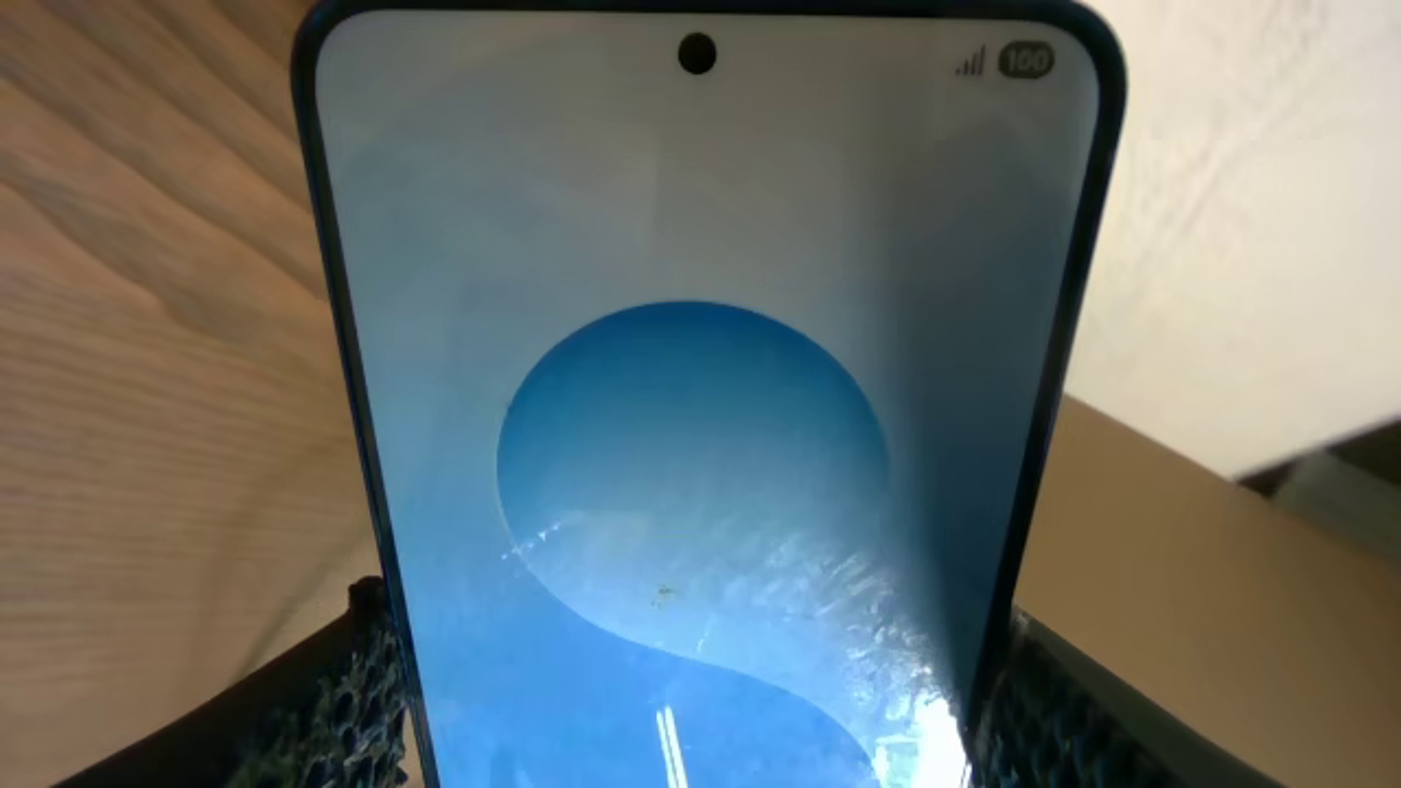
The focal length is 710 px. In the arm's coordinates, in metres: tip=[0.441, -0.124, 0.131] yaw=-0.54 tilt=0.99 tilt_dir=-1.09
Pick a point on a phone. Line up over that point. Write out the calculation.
Phone: pixel (708, 219)
Spot straight below the gripper: (699, 645)
Gap right in the picture ≈ 0.021 m
Gap up in the picture ≈ 0.051 m
Picture right, in the arm's axes = (cos(yaw), sin(yaw)) = (cos(-0.54), sin(-0.54)) = (0.858, -0.514)
Picture up, in the arm's axes = (-sin(yaw), cos(yaw)) = (0.514, 0.858)
Move = gap right × picture right + gap up × picture up = 0.021 × (0.858, -0.514) + 0.051 × (0.514, 0.858) = (0.044, 0.033) m
Goal = tip + move = (0.441, -0.124) + (0.044, 0.033) = (0.485, -0.091) m
Length of the move = √(0.044² + 0.033²) = 0.055 m
Lined up to begin with (within 0.02 m)? 0.055 ≥ 0.02, so no
